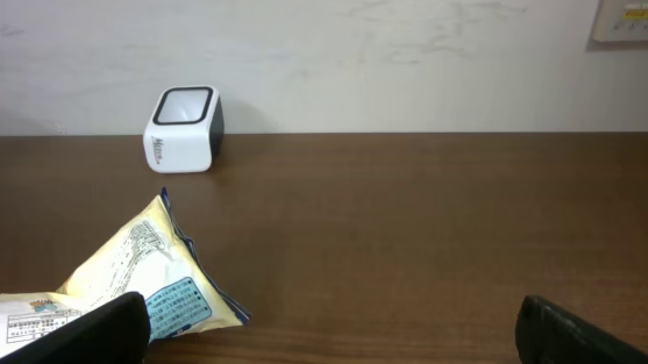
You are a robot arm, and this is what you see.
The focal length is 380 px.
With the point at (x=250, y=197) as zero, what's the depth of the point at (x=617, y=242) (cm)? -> -9.9 centimetres.
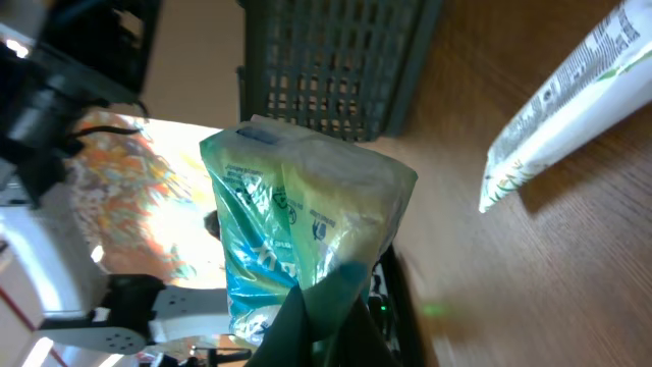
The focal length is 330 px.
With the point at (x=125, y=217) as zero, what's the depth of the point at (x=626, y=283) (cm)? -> -226.2 centimetres.
